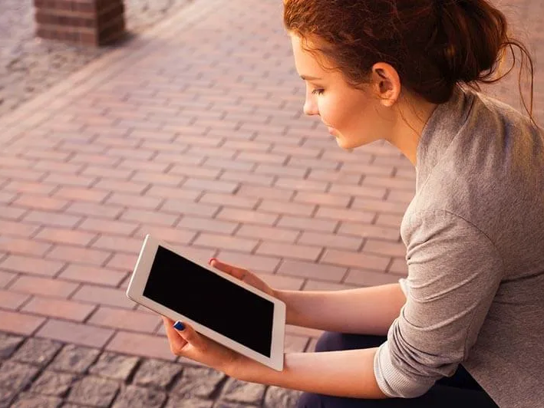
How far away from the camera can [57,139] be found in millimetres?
5293

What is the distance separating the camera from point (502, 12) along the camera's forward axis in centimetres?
194

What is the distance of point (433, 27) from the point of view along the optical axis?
1685 millimetres

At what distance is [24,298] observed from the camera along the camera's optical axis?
3600 millimetres

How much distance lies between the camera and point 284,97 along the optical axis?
6.07 meters

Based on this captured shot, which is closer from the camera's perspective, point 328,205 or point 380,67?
point 380,67

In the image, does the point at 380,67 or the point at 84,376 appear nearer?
the point at 380,67

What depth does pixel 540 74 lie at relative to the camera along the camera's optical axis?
6448 mm

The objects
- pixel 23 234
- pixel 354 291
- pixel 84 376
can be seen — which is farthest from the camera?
pixel 23 234

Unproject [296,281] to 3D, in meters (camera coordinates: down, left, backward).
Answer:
(0.32, -0.10, -3.72)

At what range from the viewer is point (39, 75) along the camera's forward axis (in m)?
6.50

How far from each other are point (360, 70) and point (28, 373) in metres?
1.89

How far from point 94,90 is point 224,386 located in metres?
3.56

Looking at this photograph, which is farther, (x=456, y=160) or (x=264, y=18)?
(x=264, y=18)

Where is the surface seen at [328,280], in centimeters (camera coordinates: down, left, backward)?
(32, -24, -373)

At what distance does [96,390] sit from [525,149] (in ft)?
5.93

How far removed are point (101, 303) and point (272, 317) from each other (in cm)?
163

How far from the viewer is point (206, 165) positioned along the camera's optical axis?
4923 millimetres

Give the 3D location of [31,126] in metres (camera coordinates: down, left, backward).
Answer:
(-0.48, 1.47, -5.51)

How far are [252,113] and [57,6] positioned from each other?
235cm

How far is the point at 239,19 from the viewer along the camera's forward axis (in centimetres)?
803

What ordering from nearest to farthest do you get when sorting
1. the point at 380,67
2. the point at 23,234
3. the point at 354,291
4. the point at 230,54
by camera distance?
the point at 380,67 → the point at 354,291 → the point at 23,234 → the point at 230,54

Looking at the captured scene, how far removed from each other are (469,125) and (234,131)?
3.72 meters
